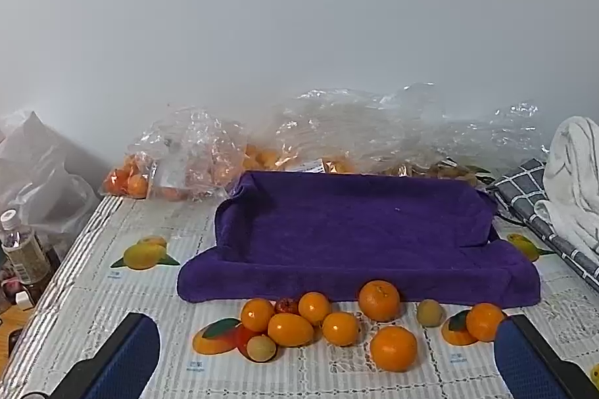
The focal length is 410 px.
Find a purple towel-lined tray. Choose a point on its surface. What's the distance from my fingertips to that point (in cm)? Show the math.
Where the fingertips would meet: pixel (327, 306), depth: about 13.1 cm
Purple towel-lined tray: pixel (358, 233), depth: about 51.6 cm
Ahead = object depth - fingertip depth = 51.6 - 13.1 = 38.5 cm
Right of the fingertips: about 3.8 cm
Down from the fingertips: about 0.6 cm
Distance = sqrt(ahead^2 + right^2 + down^2) = sqrt(38.5^2 + 3.8^2 + 0.6^2) = 38.7 cm
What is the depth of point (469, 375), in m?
0.34
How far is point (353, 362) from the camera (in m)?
0.35
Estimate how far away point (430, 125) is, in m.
0.60
